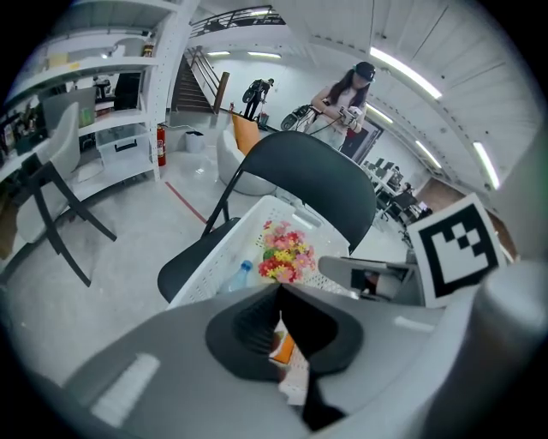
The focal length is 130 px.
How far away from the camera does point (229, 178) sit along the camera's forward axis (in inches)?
48.98

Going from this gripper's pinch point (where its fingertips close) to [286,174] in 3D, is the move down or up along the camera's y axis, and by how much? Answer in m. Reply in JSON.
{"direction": "up", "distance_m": 0.184}

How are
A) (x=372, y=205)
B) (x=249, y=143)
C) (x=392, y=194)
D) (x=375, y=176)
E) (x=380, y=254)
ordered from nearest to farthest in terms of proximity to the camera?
(x=372, y=205), (x=249, y=143), (x=380, y=254), (x=392, y=194), (x=375, y=176)

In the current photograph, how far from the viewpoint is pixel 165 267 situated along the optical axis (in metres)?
0.285

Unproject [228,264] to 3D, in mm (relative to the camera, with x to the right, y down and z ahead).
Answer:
(-111, 102, 270)

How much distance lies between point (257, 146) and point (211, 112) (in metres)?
4.211

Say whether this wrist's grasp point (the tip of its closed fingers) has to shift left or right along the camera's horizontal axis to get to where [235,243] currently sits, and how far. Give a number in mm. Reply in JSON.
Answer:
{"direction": "left", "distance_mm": 92}

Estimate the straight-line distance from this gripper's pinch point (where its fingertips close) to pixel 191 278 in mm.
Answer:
119

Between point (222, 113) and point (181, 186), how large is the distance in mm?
4007

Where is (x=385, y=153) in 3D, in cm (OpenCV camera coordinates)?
(445.6, -268.7, 406.7)

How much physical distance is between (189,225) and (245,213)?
1.584 feet

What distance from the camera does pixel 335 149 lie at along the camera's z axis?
13.17 inches

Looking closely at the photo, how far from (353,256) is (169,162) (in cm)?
238.5

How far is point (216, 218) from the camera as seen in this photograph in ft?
1.401

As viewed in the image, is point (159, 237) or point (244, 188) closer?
point (159, 237)

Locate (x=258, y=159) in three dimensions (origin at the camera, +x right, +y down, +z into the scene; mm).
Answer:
(-60, -180, 371)

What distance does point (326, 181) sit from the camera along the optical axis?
1.133 feet

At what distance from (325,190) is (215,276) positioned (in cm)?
34.1

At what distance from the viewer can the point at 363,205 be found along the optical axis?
326mm

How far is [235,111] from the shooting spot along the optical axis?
11.954 ft

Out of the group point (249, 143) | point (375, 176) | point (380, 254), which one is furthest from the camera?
point (375, 176)

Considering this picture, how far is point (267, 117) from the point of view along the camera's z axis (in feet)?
11.259

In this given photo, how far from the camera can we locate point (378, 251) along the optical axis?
1642 mm

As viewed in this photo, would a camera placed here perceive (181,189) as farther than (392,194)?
No

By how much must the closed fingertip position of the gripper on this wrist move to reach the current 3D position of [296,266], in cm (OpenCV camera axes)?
(3.1, 4.4, 14.5)

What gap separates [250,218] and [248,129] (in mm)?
1361
